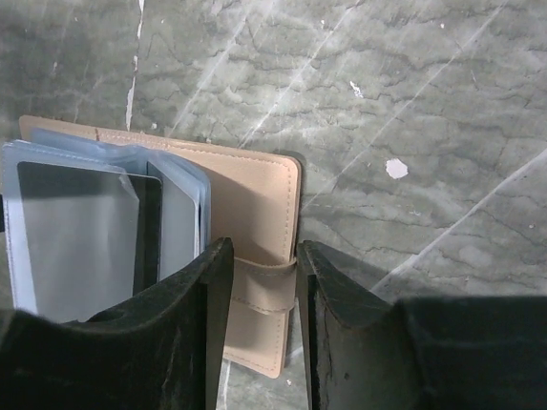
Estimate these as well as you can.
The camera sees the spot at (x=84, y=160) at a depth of sixteen centimetres.
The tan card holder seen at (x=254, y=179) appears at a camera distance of fifteen centimetres.
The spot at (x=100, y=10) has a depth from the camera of sixteen centimetres.
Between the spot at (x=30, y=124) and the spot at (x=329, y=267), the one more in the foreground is the spot at (x=329, y=267).
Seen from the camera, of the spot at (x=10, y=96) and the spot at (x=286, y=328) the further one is the spot at (x=10, y=96).
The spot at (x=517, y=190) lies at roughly eleven centimetres from the camera.
